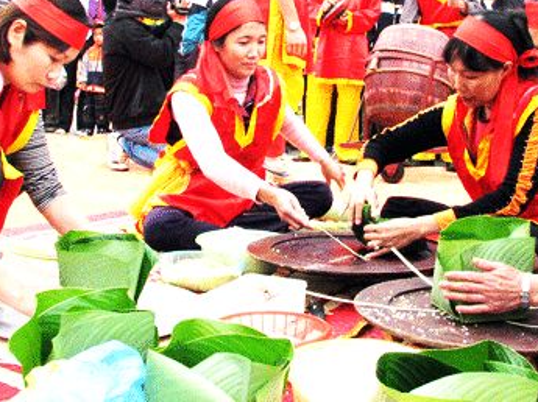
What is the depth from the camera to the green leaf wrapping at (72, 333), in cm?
128.3
